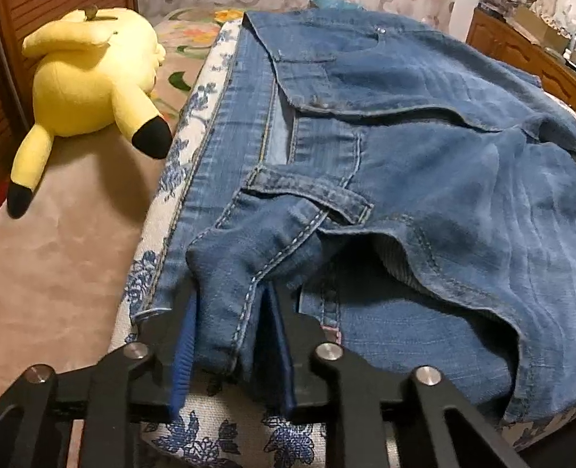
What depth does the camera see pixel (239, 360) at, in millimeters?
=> 99 millimeters
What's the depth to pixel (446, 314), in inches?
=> 4.9 inches
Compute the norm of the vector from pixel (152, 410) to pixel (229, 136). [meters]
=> 0.166 meters
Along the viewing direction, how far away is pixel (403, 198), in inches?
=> 5.9 inches
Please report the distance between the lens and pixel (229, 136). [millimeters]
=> 193 millimeters
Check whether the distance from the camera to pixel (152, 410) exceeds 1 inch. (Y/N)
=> Y
